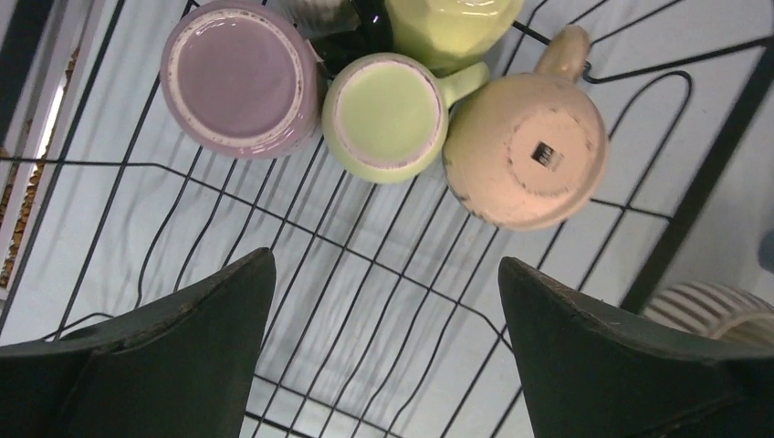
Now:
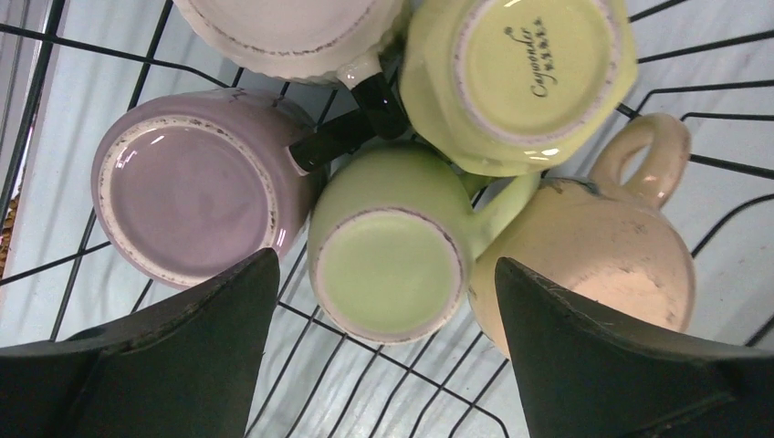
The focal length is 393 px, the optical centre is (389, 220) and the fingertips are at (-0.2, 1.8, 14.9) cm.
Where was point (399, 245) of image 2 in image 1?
[394, 87]
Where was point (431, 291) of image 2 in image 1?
[419, 124]
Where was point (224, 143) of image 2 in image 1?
[264, 30]
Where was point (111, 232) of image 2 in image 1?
[175, 102]
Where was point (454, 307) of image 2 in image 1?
[436, 135]
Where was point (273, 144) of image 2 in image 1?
[298, 35]
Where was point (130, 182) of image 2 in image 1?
[193, 62]
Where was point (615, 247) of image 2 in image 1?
[545, 97]
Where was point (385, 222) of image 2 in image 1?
[384, 69]
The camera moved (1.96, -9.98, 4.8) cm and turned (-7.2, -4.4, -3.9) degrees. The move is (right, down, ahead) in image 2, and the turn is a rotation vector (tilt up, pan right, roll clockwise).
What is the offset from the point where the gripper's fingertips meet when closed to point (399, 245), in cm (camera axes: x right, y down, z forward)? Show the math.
Same point in image 1: (394, 87)
Lens distortion: small
Corrected for the turn = (394, 87) rotated by (7.2, 4.4, 3.9) degrees = (437, 30)
Parallax in y = 30 − 245 = -215 px
Pixels from centre = 30 − 220 = -190 px
Depth = (focal length × move down − pixels from centre × move ahead) ÷ parallax = (393 × (-9.98) − (-190) × 4.8) ÷ (-215) = (-3922.14 − (-912)) ÷ (-215) = -3010.14 ÷ (-215) = 14.0 cm
Right of the camera = (x − centre x) × depth ÷ focal length = (399 − 389) × 14.0 ÷ 393 = 0.4 cm
Down from the camera = (y − centre y) × depth ÷ focal length = (245 − 220) × 14.0 ÷ 393 = 0.9 cm
Offset = (right, down, depth) − fingertips = (0.4, 0.9, 14.0) − (-0.2, 1.8, 14.9) = (0.6, -0.9, -0.9) cm
Between the fingers? maybe
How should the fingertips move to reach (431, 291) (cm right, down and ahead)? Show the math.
Same point in image 1: (419, 124)
Lens distortion: small
Corrected for the turn = (419, 124) rotated by (7.2, 4.4, 3.9) degrees = (460, 72)
Parallax in y = 72 − 291 = -219 px
Pixels from centre = 72 − 220 = -148 px
Depth = (focal length × move down − pixels from centre × move ahead) ÷ parallax = (393 × (-9.98) − (-148) × 4.8) ÷ (-219) = (-3922.14 − (-710.4)) ÷ (-219) = -3211.74 ÷ (-219) = 14.7 cm
Right of the camera = (x − centre x) × depth ÷ focal length = (431 − 389) × 14.7 ÷ 393 = 1.6 cm
Down from the camera = (y − centre y) × depth ÷ focal length = (291 − 220) × 14.7 ÷ 393 = 2.7 cm
Offset = (right, down, depth) − fingertips = (1.6, 2.7, 14.7) − (-0.2, 1.8, 14.9) = (1.8, 0.9, -0.2) cm
Between the fingers? yes
